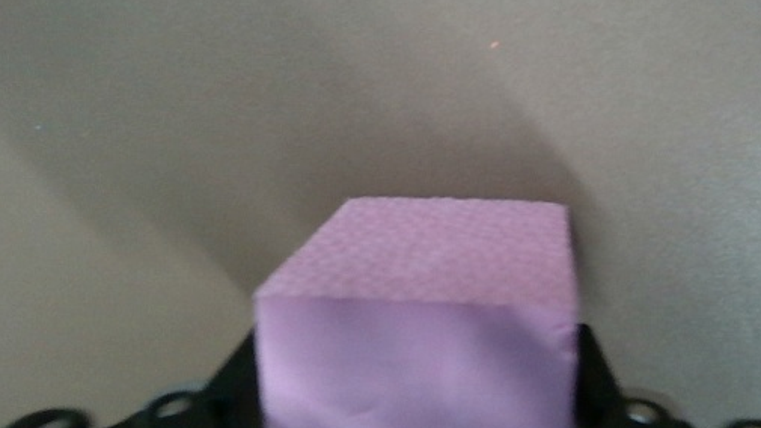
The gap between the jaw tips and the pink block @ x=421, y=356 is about 6 centimetres.
